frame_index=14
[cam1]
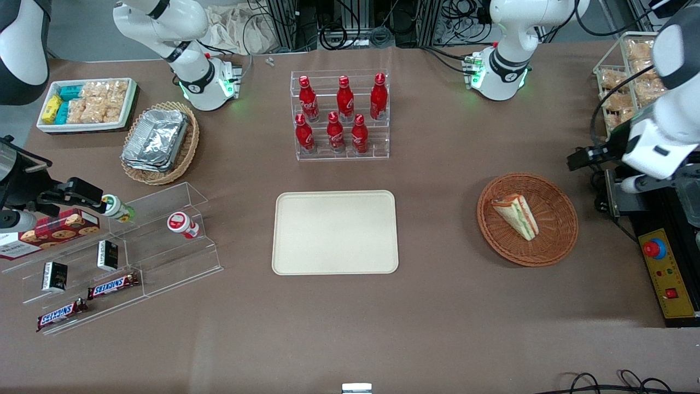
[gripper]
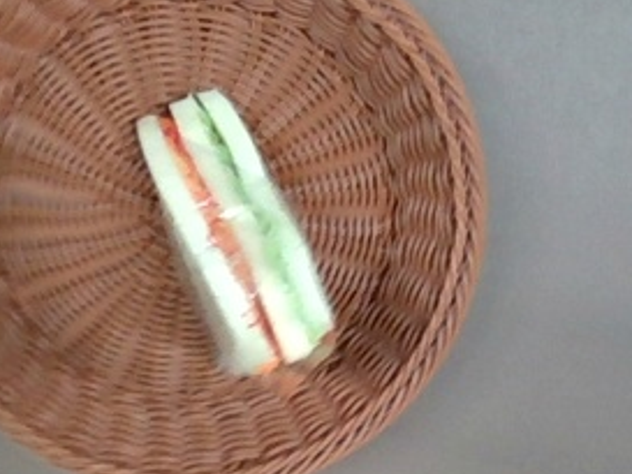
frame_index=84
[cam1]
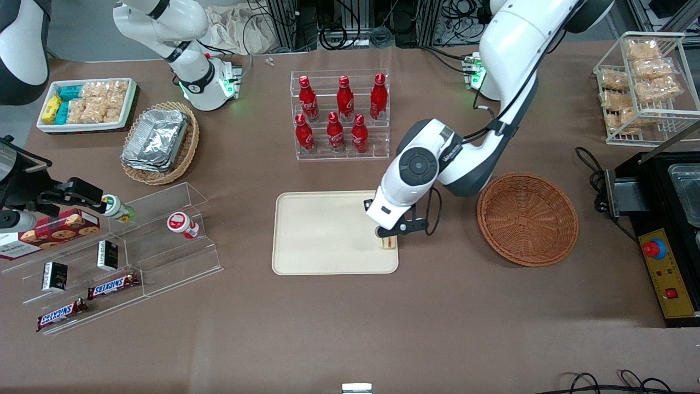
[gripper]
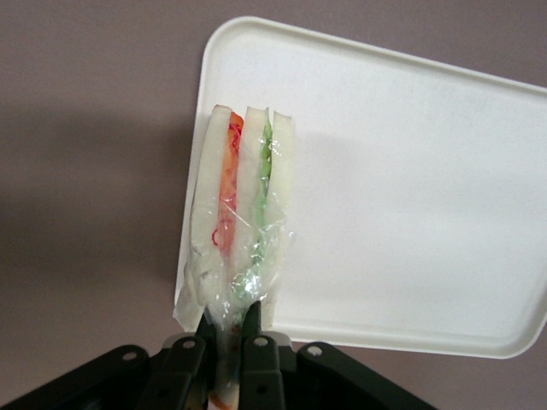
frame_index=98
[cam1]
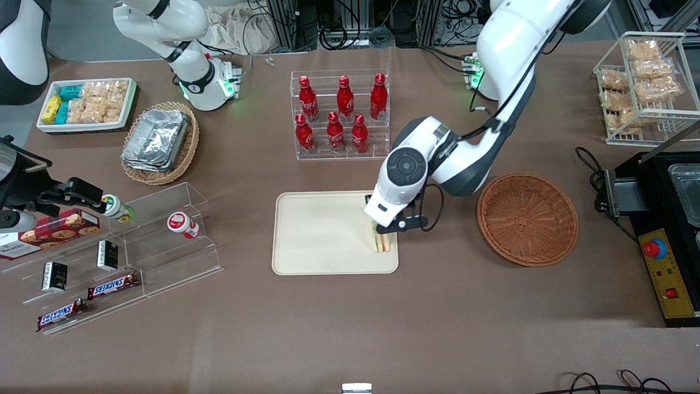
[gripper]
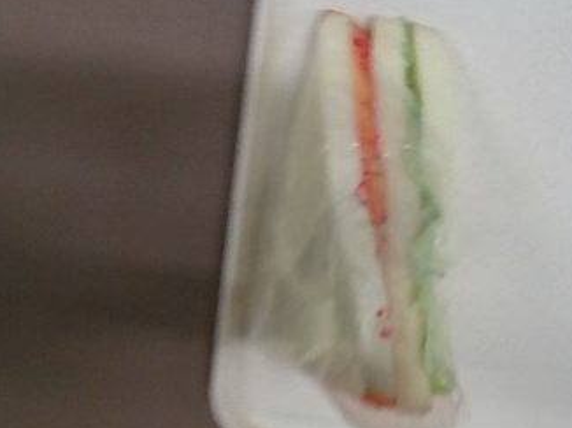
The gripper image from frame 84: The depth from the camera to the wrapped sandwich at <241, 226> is 14.6 centimetres.
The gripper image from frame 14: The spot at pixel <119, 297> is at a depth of 48.5 centimetres.
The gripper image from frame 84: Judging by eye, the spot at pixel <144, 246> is 29.4 centimetres from the camera.
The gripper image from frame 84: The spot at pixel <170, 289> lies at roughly 30.9 centimetres from the camera.
